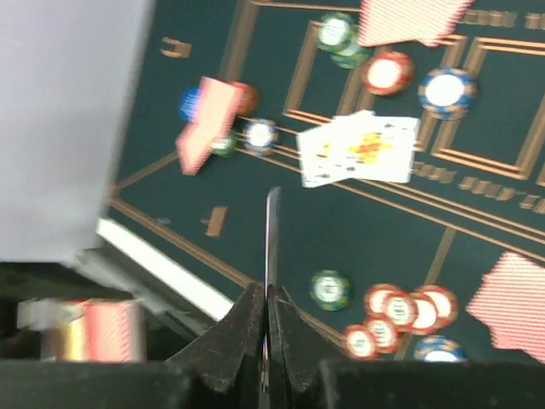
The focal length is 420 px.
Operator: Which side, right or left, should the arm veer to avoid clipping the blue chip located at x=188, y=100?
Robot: Right
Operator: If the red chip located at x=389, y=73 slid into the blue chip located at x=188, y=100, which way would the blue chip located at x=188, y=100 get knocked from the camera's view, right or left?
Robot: Left
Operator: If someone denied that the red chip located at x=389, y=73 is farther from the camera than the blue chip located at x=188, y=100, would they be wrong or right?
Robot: Right
